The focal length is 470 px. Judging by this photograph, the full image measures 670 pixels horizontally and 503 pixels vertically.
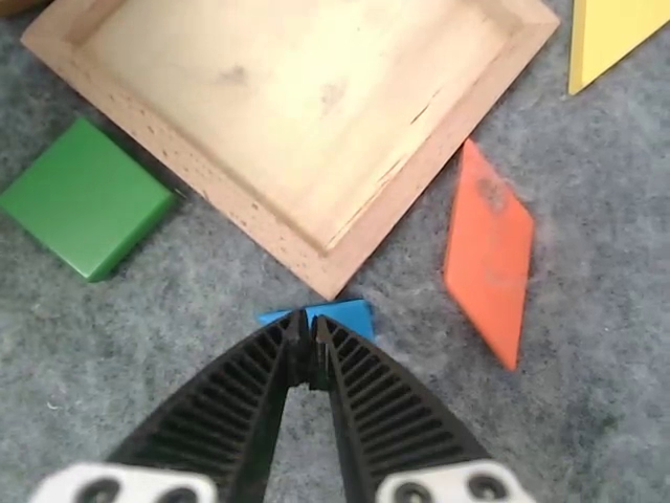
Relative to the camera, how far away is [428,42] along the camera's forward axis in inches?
6.31

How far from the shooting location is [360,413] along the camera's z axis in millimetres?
92

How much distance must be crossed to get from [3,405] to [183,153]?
9.2cm

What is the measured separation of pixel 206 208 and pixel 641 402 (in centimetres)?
15.9

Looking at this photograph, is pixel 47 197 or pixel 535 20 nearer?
pixel 47 197

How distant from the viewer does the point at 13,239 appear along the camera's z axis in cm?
14.4

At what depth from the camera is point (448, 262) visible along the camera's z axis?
15.0 centimetres

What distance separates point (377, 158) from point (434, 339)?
62 millimetres

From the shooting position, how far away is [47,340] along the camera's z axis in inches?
5.61

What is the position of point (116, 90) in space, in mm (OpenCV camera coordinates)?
(-69, -49, 143)

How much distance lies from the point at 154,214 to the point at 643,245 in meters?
0.163

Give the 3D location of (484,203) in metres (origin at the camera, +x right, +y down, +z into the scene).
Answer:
(0.043, -0.015, 0.149)

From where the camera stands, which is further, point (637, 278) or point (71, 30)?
point (637, 278)

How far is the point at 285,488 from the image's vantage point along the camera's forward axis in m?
0.147

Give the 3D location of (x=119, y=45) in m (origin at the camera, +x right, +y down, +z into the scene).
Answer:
(-0.071, -0.065, 0.149)

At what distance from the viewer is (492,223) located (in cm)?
14.9

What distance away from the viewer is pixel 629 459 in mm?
158

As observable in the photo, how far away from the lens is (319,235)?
151mm

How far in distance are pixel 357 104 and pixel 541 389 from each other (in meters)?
0.113

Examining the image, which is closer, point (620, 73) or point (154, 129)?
point (154, 129)
